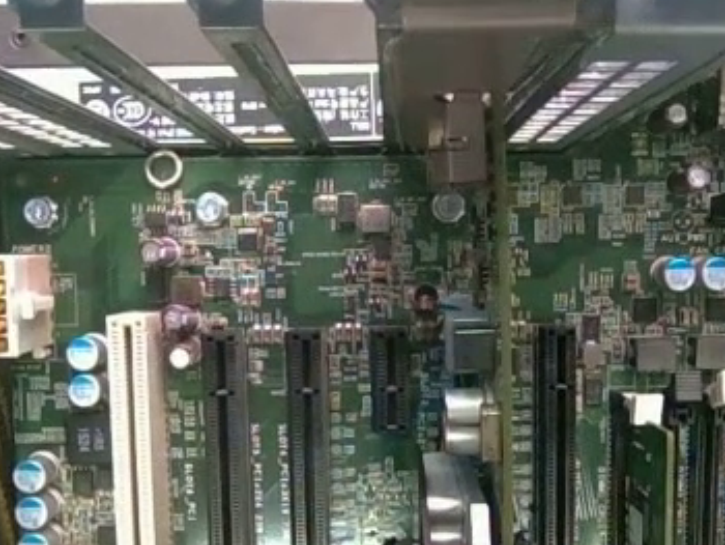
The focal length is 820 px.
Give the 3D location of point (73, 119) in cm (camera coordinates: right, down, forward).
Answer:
(-5.5, -2.9, 16.1)

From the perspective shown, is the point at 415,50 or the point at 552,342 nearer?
the point at 415,50

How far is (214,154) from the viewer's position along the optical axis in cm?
20.6

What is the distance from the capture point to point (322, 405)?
20.4 centimetres

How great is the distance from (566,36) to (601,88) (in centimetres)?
3.1

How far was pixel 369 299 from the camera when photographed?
20.4 centimetres

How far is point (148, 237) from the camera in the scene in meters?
0.20

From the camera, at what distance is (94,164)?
20.6cm

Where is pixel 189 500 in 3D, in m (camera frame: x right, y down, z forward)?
(-0.044, 0.058, 0.206)

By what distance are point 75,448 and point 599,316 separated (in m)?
0.14

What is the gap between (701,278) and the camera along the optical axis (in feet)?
0.64

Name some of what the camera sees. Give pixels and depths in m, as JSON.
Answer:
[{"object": "green motherboard", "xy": [315, 251], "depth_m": 0.205}]

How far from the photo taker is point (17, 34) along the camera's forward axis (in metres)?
0.11

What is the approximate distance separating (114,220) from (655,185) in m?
0.13

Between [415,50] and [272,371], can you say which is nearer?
[415,50]

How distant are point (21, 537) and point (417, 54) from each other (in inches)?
6.34

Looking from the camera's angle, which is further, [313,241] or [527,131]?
[313,241]

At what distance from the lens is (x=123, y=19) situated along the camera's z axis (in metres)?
0.10
